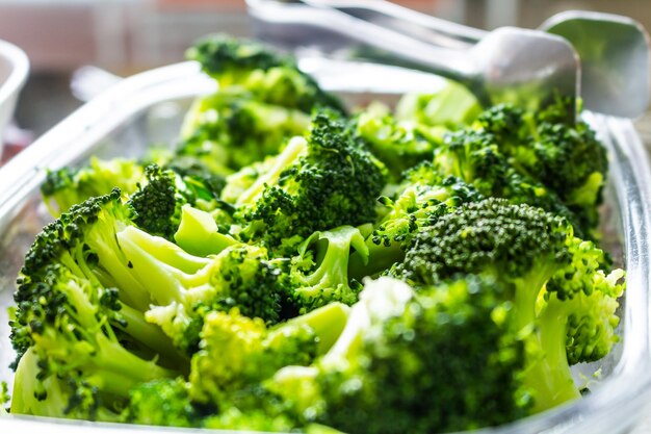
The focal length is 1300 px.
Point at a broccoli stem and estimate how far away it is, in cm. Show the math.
Position in the image: (552, 360)
Edges: (551, 407), (553, 295)
Apparent span = sqrt((553 - 551)^2 + (407 - 295)^2) = 112 px
True span: about 2.8 cm
Distance from the camera = focal length * true span / apparent span = 1300 * 2.8 / 112 = 32.5 cm
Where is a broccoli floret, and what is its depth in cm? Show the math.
Position in the image: (527, 277)
Edges: (446, 214), (608, 350)
Apparent span = sqrt((608 - 446)^2 + (350 - 214)^2) = 212 px
True span: about 5.2 cm
Distance from the camera = focal length * true span / apparent span = 1300 * 5.2 / 212 = 31.9 cm
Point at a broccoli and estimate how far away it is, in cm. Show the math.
Position in the image: (161, 269)
Edges: (43, 233), (280, 308)
Apparent span = sqrt((280 - 43)^2 + (308 - 233)^2) = 249 px
True span: about 6.3 cm
Distance from the camera = focal length * true span / apparent span = 1300 * 6.3 / 249 = 32.9 cm
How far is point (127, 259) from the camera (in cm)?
33.9
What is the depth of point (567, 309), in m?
0.329
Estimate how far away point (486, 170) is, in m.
0.397
